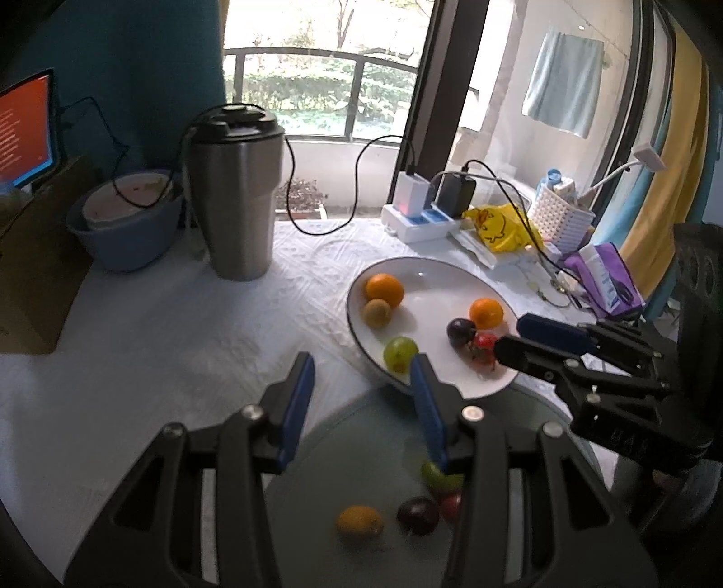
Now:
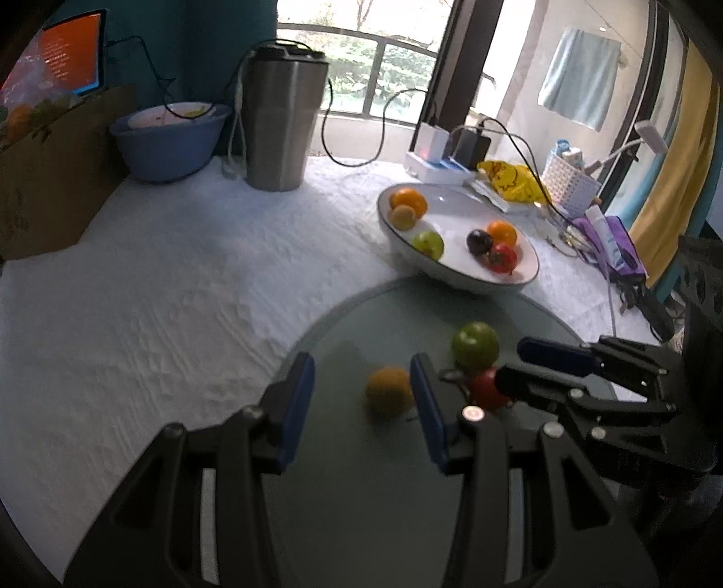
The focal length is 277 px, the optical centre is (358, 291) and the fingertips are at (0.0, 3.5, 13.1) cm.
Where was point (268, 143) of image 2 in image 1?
[225, 233]
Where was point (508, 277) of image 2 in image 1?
[490, 369]
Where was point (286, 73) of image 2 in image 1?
[232, 157]
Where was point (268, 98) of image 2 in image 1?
[217, 188]
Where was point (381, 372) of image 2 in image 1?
[350, 511]
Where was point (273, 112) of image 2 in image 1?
[224, 202]
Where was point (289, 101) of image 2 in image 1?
[240, 188]
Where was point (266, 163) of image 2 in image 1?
[227, 253]
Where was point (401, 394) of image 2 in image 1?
[369, 533]
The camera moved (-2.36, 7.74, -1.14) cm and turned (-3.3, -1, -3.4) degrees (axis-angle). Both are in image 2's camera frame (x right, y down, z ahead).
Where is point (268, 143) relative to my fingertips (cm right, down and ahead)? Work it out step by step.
Same point in image 1: (225, 233)
Lens distortion: too large to triangulate
Estimated depth ≈ 24.1 cm
Right of the camera ≈ -9.2 cm
Down from the camera ≈ -15.0 cm
Offset = (right, down, depth) - fingertips = (-9.2, -15.0, 24.1) - (0.0, 3.5, 13.1) = (-9.2, -18.5, 11.0) cm
Between the fingers? no
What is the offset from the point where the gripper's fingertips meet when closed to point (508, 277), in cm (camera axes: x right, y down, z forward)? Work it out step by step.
Same point in image 1: (490, 369)
Lens distortion: too large to triangulate
Estimated depth ≈ 23.9 cm
Right of the camera ≈ 14.4 cm
Down from the camera ≈ -1.3 cm
Offset = (right, down, depth) - fingertips = (14.4, -1.3, 23.9) - (0.0, 3.5, 13.1) = (14.4, -4.8, 10.8) cm
Between the fingers? no
